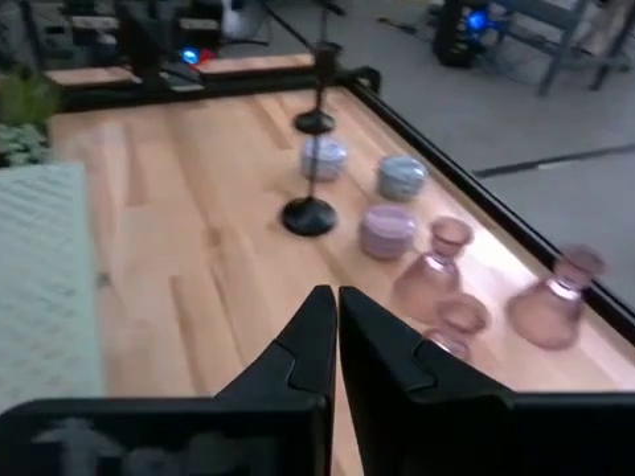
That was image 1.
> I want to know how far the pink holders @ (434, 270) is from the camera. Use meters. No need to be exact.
0.4m
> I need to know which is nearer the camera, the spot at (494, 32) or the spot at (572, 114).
the spot at (572, 114)
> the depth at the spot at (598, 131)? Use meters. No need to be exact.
2.7m
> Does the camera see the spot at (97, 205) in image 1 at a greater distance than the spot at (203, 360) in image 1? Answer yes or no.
yes
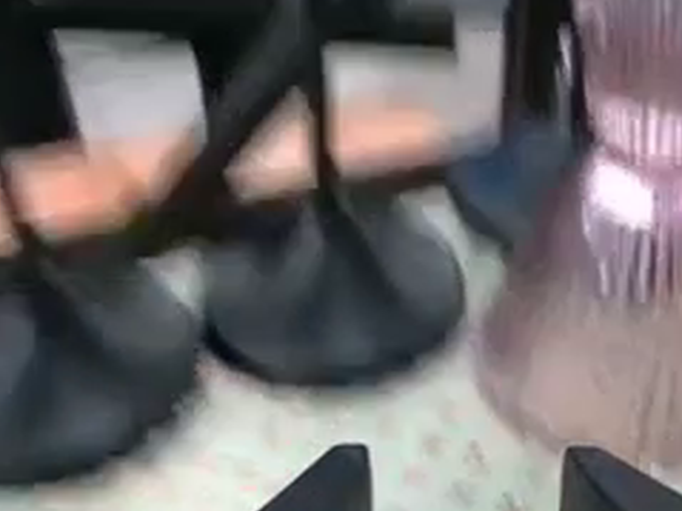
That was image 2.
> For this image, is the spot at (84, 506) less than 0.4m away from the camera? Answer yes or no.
yes
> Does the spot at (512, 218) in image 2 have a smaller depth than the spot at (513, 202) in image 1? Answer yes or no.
yes
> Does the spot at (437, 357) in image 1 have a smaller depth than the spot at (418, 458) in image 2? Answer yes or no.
yes
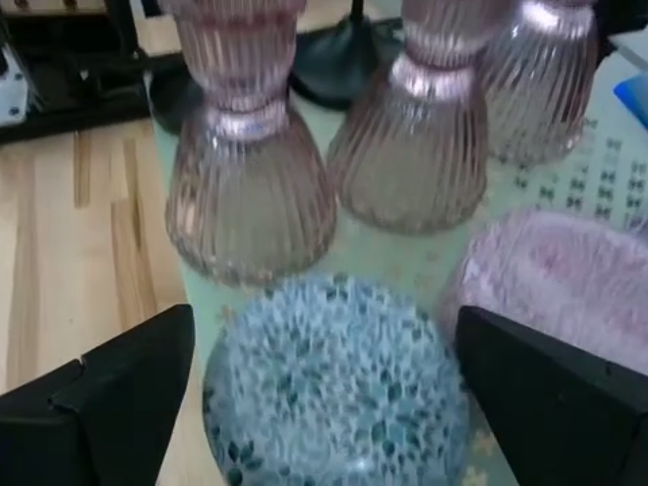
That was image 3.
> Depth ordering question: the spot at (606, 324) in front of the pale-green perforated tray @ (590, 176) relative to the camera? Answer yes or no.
yes
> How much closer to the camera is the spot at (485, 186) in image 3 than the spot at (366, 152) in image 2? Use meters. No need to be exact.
0.4m
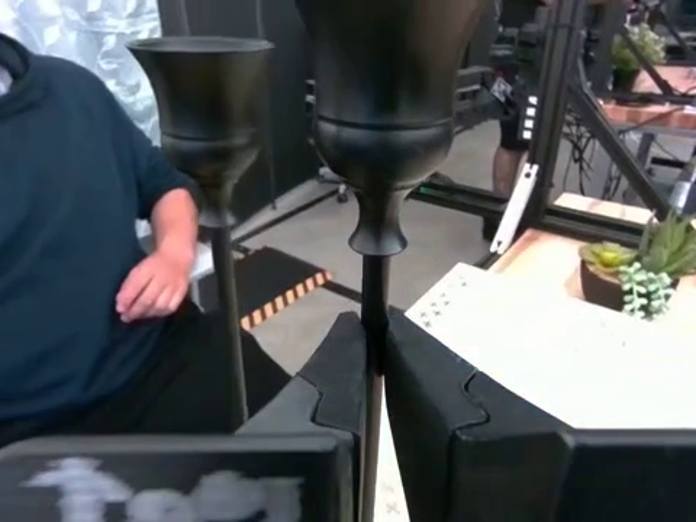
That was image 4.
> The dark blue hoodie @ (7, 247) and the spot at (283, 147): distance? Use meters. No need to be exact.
2.7m
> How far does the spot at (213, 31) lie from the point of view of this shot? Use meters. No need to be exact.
2.4m
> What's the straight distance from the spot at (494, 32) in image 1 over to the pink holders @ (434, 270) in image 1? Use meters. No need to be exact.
3.8m
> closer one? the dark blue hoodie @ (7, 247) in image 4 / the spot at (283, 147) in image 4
the dark blue hoodie @ (7, 247) in image 4
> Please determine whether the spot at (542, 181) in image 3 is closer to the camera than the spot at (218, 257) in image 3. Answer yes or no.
no
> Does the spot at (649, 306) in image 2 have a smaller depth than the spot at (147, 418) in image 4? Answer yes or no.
yes
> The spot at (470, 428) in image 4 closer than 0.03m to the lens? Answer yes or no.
no
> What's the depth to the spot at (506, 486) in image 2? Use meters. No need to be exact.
0.2m
